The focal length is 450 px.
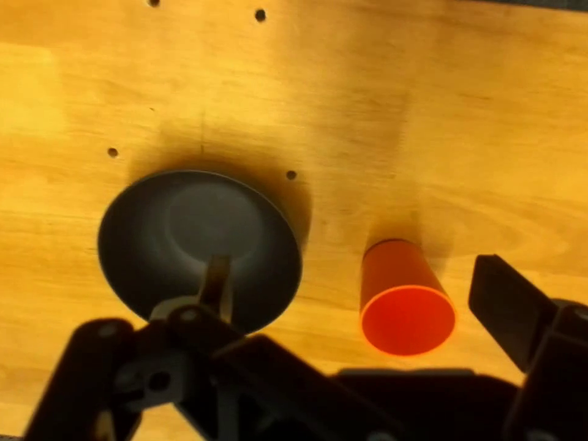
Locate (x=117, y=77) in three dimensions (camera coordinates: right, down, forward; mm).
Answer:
(-143, -116, 358)

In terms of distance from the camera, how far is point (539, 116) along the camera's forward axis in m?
0.365

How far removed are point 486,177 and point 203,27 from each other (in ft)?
0.861

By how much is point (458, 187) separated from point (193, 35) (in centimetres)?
25.3

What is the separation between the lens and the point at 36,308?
487 mm

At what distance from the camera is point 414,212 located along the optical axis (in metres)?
0.412

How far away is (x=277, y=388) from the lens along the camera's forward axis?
0.270ft

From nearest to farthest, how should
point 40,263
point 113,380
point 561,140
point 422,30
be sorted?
point 113,380
point 422,30
point 561,140
point 40,263

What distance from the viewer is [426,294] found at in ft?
1.250

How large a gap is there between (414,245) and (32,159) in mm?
360

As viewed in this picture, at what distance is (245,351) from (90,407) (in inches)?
1.21

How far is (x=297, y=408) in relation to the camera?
0.253ft

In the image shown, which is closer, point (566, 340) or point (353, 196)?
point (566, 340)

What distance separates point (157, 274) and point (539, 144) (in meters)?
0.355

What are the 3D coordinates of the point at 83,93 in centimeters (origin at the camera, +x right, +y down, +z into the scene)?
(-17.5, -10.6, 36.6)

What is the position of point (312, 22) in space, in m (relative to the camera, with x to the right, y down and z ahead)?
(0.013, -0.147, 0.335)

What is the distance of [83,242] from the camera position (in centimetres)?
44.0

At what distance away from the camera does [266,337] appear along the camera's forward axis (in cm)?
9.7

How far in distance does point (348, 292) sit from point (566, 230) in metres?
0.204

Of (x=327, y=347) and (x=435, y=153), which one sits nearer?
(x=435, y=153)

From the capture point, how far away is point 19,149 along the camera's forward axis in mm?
391

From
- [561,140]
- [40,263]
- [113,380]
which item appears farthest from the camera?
[40,263]
